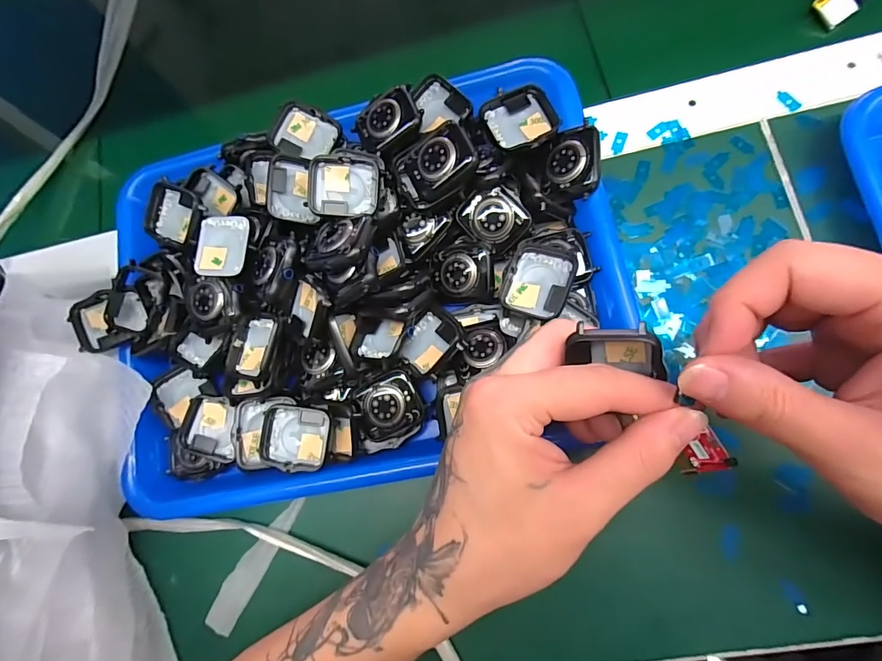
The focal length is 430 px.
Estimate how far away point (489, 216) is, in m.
0.27
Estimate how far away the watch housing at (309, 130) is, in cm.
29.0
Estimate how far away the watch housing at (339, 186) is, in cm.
26.9
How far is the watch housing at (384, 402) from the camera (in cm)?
26.1
